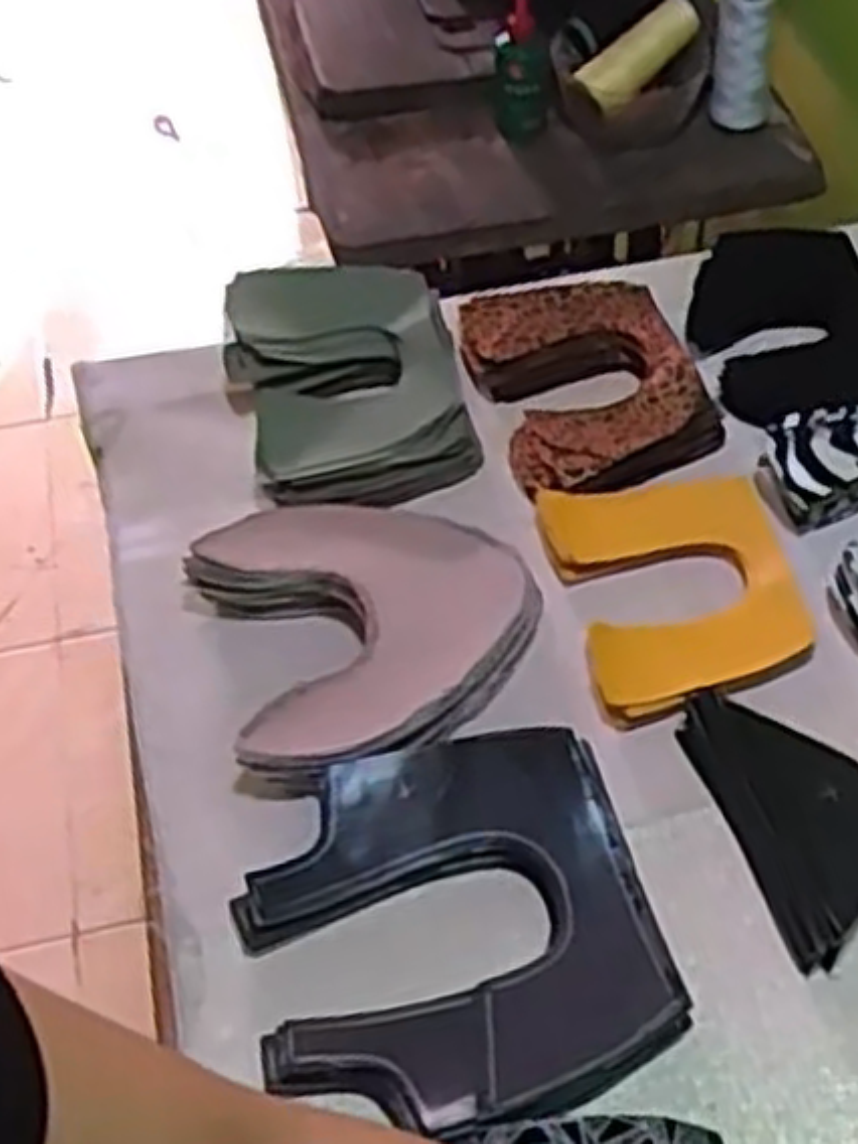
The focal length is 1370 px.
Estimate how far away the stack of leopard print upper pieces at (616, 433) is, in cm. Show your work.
Endpoints: (540, 286), (630, 487)
True span ≈ 14.2 cm
Span in pixels = √((630 − 540)² + (487 − 286)²) = 220 px
Depth = focal length × true span / span in pixels = 1370 × 14.2 / 220 = 88.4 cm
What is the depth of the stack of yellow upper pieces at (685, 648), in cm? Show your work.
Endpoints: (549, 491), (630, 726)
True span ≈ 14.0 cm
Span in pixels = √((630 − 549)² + (726 − 491)²) = 249 px
Depth = focal length × true span / span in pixels = 1370 × 14.0 / 249 = 77.0 cm
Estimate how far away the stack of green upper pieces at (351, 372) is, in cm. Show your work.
Endpoints: (229, 382), (463, 383)
True span ≈ 14.8 cm
Span in pixels = √((463 − 229)² + (383 − 382)²) = 234 px
Depth = focal length × true span / span in pixels = 1370 × 14.8 / 234 = 86.6 cm
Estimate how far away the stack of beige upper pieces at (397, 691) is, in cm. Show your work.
Endpoints: (188, 582), (537, 585)
True span ≈ 19.0 cm
Span in pixels = √((537 − 188)² + (585 − 582)²) = 349 px
Depth = focal length × true span / span in pixels = 1370 × 19.0 / 349 = 74.6 cm
